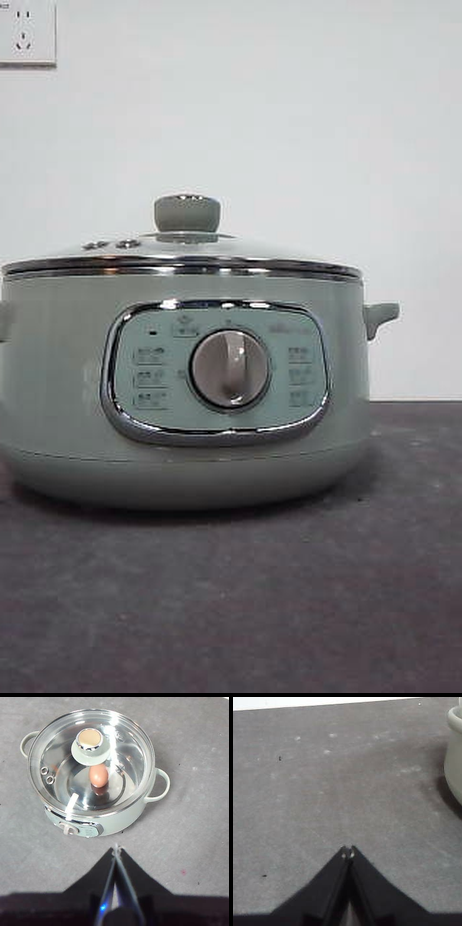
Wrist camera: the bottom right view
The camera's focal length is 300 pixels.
(1) From where this photo was taken, how far away is the point at [440, 838]?
Solution: About 315 mm from the camera.
(2) Estimate how far from the lens the point at [276, 790] is.
Solution: Close to 401 mm.
(3) Depth estimate for the point at [441, 752], please.
Solution: About 476 mm from the camera.
